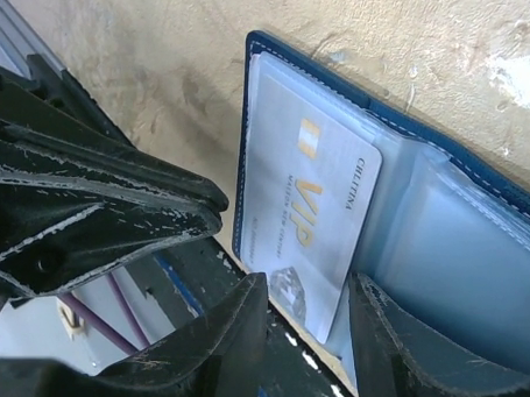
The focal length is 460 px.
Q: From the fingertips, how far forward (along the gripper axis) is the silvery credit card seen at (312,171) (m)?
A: Ignoring sideways offset, the silvery credit card seen at (312,171) is ahead of the fingertips along the tool axis by 0.023 meters.
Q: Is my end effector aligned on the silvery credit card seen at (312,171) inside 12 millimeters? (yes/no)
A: No
